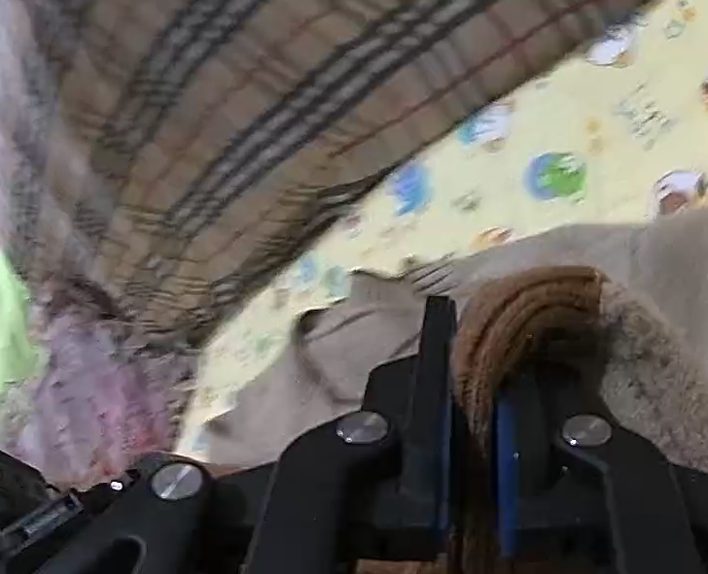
Along the camera's viewing axis, the point at (x=600, y=73) is 23 centimeters out.
In this image, the depth of the point at (x=307, y=565) is roughly 6 centimeters.
The point at (x=645, y=123) lies at a distance from the point at (x=133, y=194) of about 40 centimeters.
Depth-wise, of the point at (x=133, y=194) and the point at (x=15, y=36), the nearer is the point at (x=15, y=36).
